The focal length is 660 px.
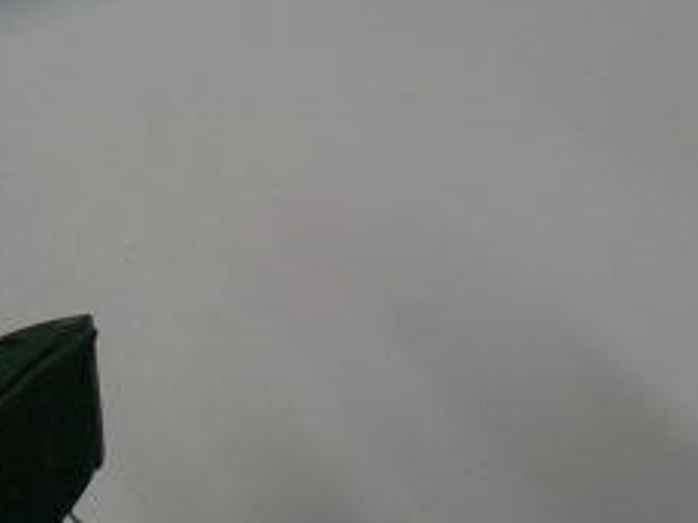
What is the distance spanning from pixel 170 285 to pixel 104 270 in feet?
0.081

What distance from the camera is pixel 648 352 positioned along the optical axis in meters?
0.184

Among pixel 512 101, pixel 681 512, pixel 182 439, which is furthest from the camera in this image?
pixel 512 101

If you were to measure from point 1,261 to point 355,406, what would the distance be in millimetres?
132

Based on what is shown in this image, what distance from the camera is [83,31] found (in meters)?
0.312

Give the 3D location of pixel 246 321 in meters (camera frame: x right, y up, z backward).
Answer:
(-0.031, -0.018, -0.199)

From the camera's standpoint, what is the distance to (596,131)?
0.246 meters

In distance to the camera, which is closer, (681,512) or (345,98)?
(681,512)

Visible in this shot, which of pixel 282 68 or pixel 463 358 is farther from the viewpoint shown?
pixel 282 68

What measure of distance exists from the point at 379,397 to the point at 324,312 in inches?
1.31

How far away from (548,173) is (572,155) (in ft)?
0.045

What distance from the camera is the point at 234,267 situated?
214mm

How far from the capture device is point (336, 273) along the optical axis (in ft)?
0.686

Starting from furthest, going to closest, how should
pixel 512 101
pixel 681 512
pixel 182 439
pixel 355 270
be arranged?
pixel 512 101 → pixel 355 270 → pixel 182 439 → pixel 681 512

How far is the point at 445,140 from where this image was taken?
0.811ft

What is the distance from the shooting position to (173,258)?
0.714ft

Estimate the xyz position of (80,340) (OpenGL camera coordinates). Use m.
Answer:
(-0.034, -0.010, -0.082)

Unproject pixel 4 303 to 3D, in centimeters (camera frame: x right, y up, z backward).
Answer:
(-11.0, -1.4, -20.9)

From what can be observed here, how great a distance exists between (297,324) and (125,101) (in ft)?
0.455

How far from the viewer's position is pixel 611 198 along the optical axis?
0.733 ft

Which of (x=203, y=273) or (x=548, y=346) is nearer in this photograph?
(x=548, y=346)

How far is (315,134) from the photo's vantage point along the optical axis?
254mm

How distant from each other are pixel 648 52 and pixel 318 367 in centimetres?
20.0
